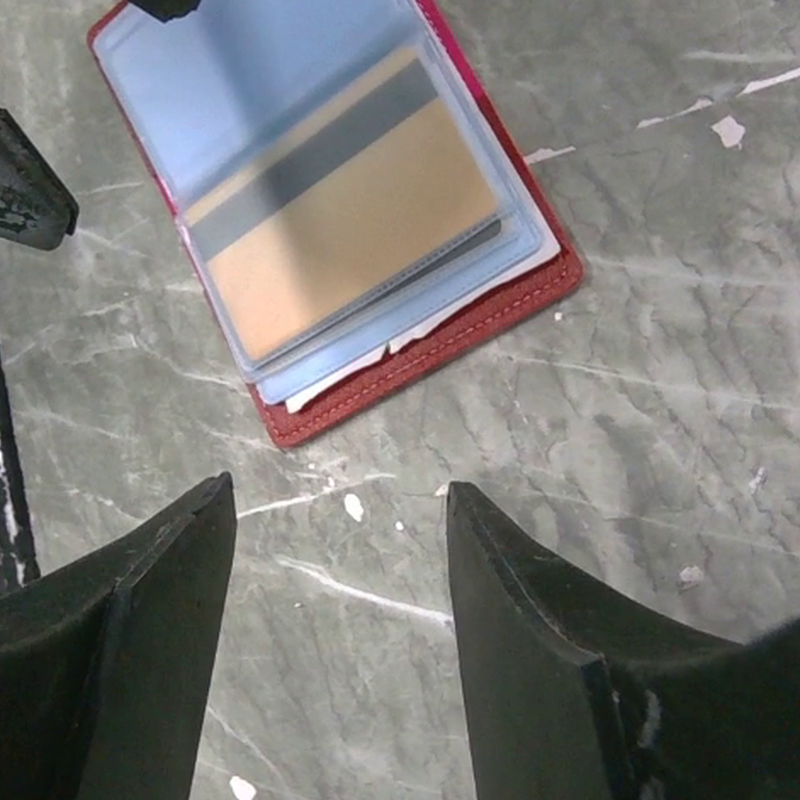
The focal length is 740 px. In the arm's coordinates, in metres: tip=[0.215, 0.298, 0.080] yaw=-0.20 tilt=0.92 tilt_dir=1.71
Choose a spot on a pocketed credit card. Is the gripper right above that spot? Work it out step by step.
Pocketed credit card: at (364, 196)
Going straight down, the gripper lands at: (442, 465)
Offset right in the image ≈ -0.018 m
Offset up in the image ≈ 0.076 m
Image right, in the arm's axes = (cos(yaw), sin(yaw)) = (cos(-0.20), sin(-0.20)) = (0.980, -0.199)
Image up, in the arm's axes = (-sin(yaw), cos(yaw)) = (0.199, 0.980)
Move = offset right × image right + offset up × image up = -0.018 × (0.980, -0.199) + 0.076 × (0.199, 0.980) = (-0.003, 0.078) m
Target = tip + move = (0.215, 0.298) + (-0.003, 0.078) = (0.212, 0.376) m
Distance to move = √((-0.003)² + 0.078²) = 0.078 m
Lined up (within 0.02 m)? 0.078 ≥ 0.02, so no
